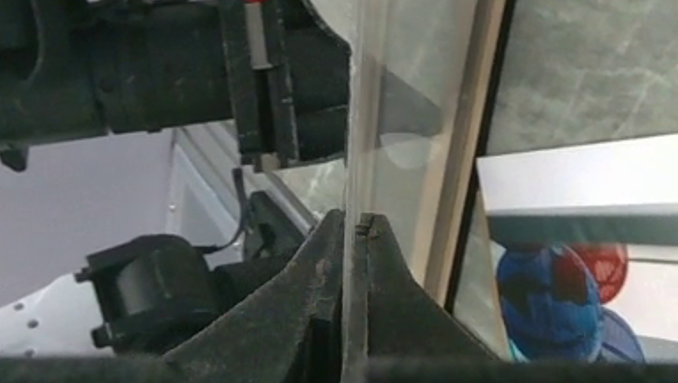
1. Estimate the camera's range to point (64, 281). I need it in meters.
approximately 0.484 meters
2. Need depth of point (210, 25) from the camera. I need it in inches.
approximately 13.1 inches
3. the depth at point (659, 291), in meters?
approximately 0.304 meters
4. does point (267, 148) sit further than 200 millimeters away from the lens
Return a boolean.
true
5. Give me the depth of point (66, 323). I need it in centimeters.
approximately 47.1 centimeters
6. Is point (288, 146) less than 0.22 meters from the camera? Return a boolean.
false
